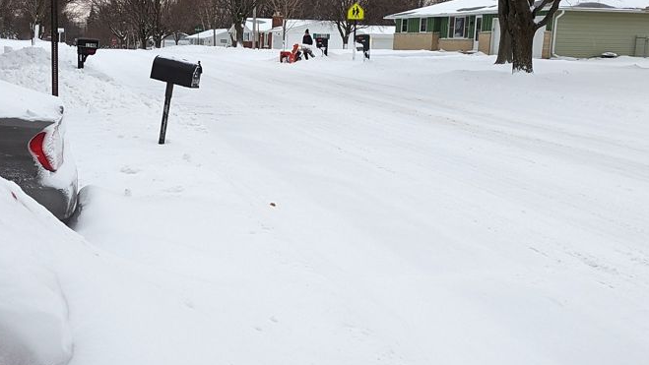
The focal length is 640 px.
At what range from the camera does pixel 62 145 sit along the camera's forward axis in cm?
415

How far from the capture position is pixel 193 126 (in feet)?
29.4

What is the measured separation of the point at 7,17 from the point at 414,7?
1747 inches

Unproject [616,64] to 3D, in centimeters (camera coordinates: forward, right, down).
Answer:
(2869, 1213, -508)

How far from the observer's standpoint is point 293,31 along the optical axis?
224 feet

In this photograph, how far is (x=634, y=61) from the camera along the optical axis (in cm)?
3172

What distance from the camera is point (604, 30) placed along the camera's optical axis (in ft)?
113

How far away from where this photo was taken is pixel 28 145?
12.3 ft

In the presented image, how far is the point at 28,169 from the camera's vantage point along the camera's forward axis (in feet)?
12.4

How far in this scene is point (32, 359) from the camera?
2086 millimetres

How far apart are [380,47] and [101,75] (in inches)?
1721

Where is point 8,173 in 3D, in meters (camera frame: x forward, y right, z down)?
(3.68, -1.90, -0.05)

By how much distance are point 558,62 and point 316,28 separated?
45.2m

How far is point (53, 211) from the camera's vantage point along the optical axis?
12.8 ft

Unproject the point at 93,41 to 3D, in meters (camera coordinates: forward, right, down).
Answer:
(15.11, -5.71, -3.47)
